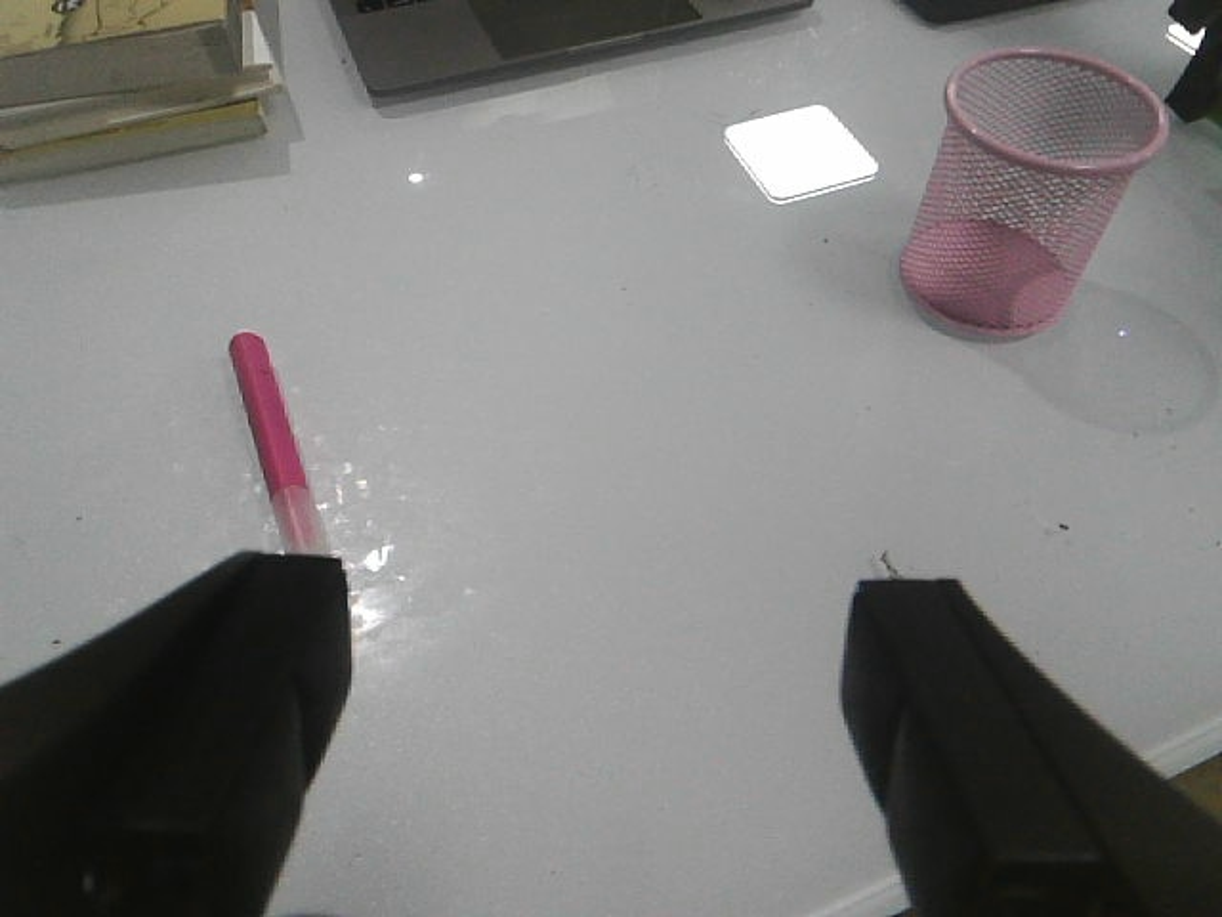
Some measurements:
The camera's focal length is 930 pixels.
The pink holder seen at (1032, 188) and the magenta-pink marker seen at (273, 436) sit about 32cm from each other.
From the image, the width of the pink holder is estimated at 8cm.
The z-distance from the camera to the magenta-pink marker is 39cm.
